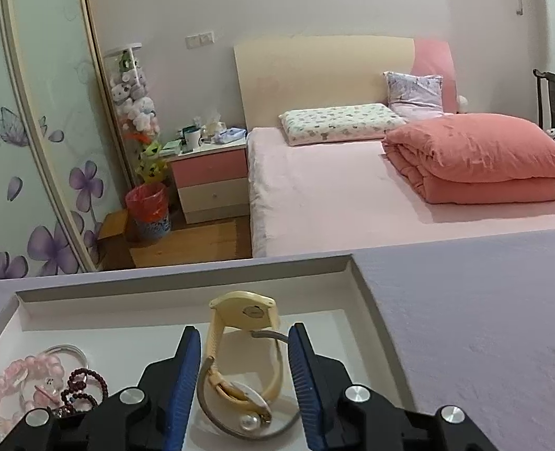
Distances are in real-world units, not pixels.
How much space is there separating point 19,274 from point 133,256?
2.564 feet

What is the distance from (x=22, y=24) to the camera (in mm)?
920

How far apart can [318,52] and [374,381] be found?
6.585 ft

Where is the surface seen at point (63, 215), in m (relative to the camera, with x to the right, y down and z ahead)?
(-1.010, -0.068, 1.295)

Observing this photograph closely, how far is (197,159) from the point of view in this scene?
177.4cm

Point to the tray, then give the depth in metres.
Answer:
(368, 300), 0.215 metres

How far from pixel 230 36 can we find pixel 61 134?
1.156 m

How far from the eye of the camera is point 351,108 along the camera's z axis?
1846 millimetres

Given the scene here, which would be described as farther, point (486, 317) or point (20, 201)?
point (20, 201)

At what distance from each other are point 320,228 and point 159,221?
119.4 centimetres

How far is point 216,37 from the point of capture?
175.9cm

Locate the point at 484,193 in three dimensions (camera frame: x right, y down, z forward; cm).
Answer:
(71.5, -12.2, 94.6)

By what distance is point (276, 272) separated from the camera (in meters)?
0.252

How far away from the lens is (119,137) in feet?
6.299

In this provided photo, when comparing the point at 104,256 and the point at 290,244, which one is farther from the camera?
the point at 104,256

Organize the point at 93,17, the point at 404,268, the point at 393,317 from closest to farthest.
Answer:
the point at 393,317
the point at 404,268
the point at 93,17

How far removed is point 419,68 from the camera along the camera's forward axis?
6.002ft

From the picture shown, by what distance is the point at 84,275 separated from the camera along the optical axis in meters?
0.319
